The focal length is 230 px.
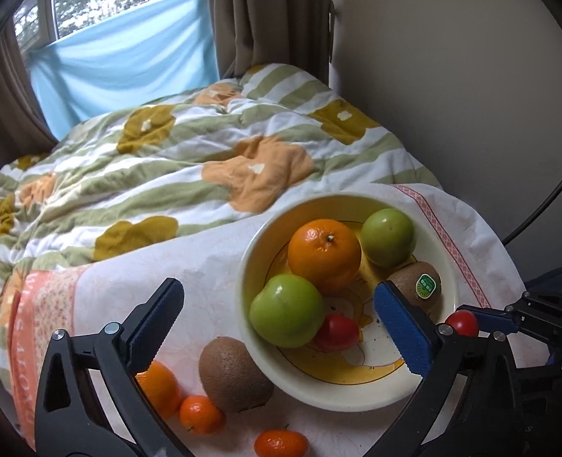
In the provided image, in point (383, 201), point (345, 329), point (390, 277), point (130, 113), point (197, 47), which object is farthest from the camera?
point (197, 47)

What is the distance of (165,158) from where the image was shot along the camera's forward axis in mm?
585

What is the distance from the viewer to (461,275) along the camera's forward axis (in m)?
0.20

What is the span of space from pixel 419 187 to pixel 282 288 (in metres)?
0.26

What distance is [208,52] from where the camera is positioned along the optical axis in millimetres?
891

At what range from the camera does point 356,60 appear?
0.82 m

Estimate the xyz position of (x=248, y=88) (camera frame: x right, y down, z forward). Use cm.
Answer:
(-14.5, -60.9, 84.6)

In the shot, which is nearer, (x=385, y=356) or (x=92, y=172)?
(x=385, y=356)

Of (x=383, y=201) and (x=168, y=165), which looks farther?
(x=168, y=165)

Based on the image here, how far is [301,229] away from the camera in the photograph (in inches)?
7.04

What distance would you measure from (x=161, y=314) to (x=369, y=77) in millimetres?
1124

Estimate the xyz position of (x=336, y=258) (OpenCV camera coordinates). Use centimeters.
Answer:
(4.1, 2.2, 16.1)

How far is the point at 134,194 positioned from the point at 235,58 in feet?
2.59

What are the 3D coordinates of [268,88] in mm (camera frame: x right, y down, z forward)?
(-49, -572, 794)

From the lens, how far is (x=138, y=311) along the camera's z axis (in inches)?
3.10

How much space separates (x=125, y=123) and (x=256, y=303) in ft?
2.93

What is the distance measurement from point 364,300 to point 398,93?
89.9 centimetres

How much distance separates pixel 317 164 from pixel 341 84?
2.611ft

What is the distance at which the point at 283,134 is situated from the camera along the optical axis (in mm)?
600

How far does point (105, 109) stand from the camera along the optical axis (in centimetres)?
86.2

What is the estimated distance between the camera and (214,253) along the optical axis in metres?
0.22

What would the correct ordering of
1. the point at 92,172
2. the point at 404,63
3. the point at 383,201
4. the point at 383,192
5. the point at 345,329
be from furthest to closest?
the point at 404,63
the point at 92,172
the point at 383,192
the point at 383,201
the point at 345,329

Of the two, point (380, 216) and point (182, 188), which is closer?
point (380, 216)
